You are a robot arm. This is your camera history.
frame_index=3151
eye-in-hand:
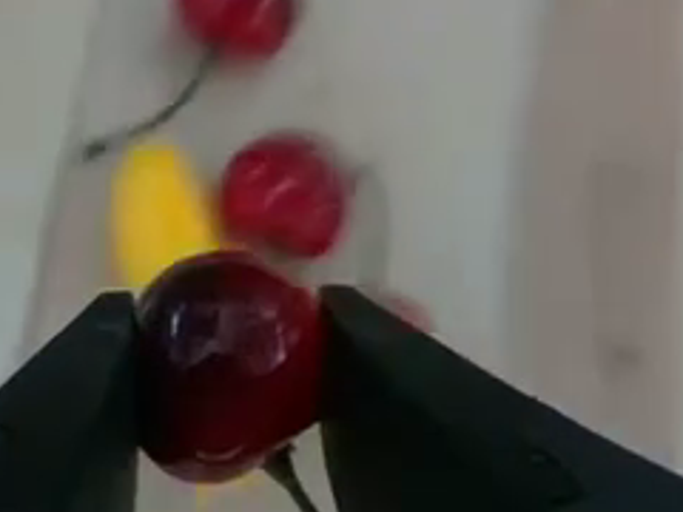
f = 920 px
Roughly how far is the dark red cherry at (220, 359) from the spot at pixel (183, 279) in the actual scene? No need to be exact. I get 0.01 m.
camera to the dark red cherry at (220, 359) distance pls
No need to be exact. It's about 0.09 m away.
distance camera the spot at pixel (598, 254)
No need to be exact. Its depth is about 0.21 m.
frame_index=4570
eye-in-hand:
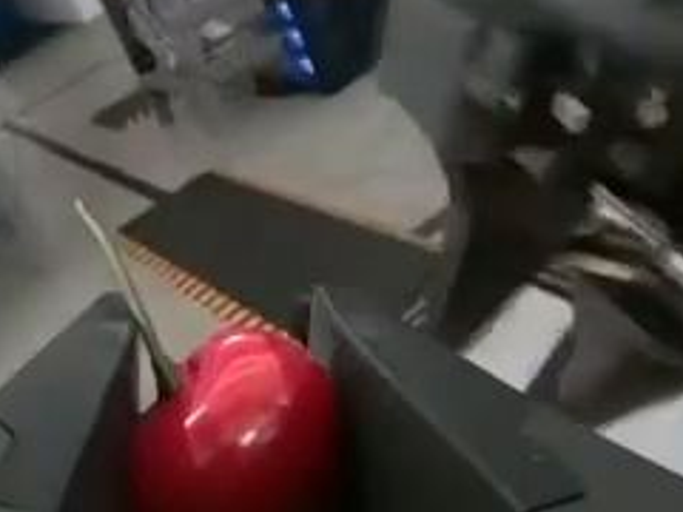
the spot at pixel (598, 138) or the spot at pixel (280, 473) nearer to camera The closer one is the spot at pixel (280, 473).
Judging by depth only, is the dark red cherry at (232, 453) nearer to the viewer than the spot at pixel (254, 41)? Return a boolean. True
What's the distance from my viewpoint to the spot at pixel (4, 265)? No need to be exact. 3.28 m or so.
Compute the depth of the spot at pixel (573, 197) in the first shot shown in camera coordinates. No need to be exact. The spot at pixel (573, 197) in the first shot shown sits about 0.21 m away.
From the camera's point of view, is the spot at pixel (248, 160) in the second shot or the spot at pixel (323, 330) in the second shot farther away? Looks like the spot at pixel (248, 160) in the second shot.
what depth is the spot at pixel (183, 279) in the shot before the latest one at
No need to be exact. I'd estimate 0.10 m.
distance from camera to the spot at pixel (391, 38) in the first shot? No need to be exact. Approximately 0.20 m.
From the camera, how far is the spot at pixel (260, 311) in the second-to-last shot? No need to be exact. The spot at pixel (260, 311) in the second-to-last shot sits about 0.10 m away.
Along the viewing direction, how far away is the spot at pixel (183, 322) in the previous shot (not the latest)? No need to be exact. I'd estimate 0.09 m.
